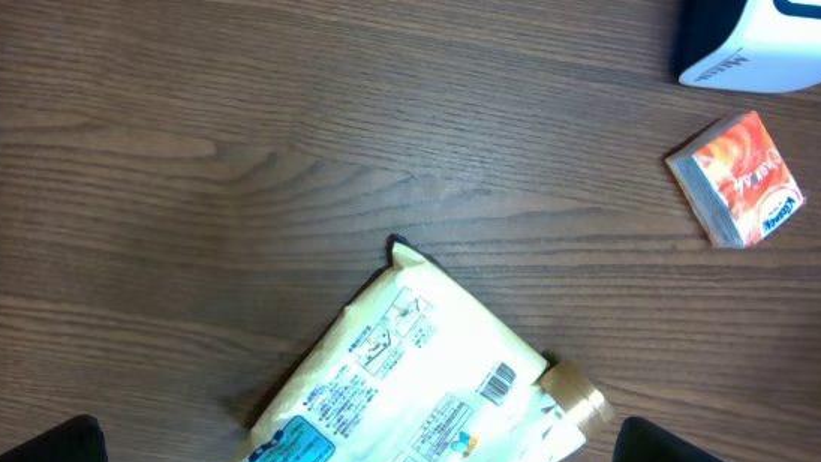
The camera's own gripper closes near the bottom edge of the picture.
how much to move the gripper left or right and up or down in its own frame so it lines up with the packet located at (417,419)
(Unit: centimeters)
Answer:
4.2 centimetres right, 14.7 centimetres down
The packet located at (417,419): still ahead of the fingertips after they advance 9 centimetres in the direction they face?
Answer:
Yes
